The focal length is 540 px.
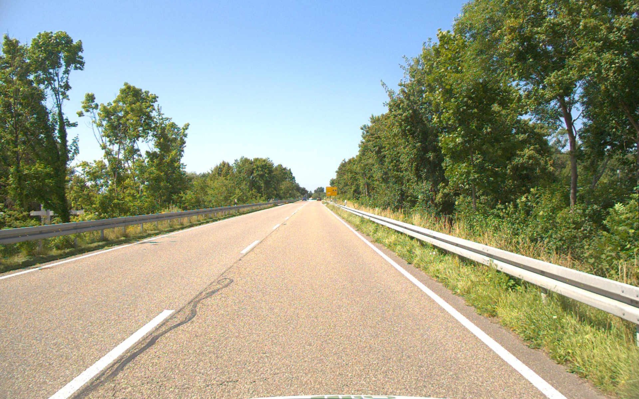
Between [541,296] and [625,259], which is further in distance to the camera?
[625,259]

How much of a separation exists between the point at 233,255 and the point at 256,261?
1.51 m

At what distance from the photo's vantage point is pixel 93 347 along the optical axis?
546cm

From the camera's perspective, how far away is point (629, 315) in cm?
481

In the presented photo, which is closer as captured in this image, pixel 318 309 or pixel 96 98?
pixel 318 309

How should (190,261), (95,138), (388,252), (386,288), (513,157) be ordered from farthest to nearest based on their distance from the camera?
(95,138) → (513,157) → (388,252) → (190,261) → (386,288)

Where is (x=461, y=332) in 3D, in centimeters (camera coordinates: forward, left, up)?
(625, -159, -151)

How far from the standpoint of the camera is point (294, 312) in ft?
23.3

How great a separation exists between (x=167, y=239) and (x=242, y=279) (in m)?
9.97

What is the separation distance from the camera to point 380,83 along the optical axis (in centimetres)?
3089

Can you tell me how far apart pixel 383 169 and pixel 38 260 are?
113 feet

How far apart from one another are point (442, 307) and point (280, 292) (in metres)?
2.68

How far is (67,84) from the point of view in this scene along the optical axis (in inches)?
1327

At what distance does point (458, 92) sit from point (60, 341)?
1800cm

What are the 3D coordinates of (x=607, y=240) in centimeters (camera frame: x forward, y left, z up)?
(1040, -547, -82)

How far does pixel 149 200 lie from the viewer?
146ft

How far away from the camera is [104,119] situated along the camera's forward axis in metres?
47.0

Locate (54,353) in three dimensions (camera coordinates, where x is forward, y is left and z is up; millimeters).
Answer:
(5327, 2684, -1489)

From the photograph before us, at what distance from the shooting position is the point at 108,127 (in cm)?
4665

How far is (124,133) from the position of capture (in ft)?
158

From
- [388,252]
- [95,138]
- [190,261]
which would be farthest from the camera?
[95,138]

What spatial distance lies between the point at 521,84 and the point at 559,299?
9.76 meters

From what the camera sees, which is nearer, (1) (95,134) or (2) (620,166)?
(2) (620,166)
